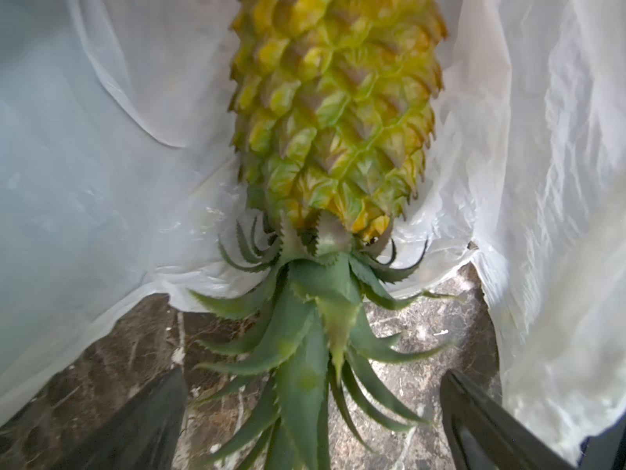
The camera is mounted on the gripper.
Q: If you had to point to where the plastic bag at 90,194 is, would you point left or right of centre? Format: JSON
A: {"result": "left"}
Q: After flipping this image so top swaps with bottom, is the plastic bag at 90,194 on the right or left? Format: JSON
A: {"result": "left"}
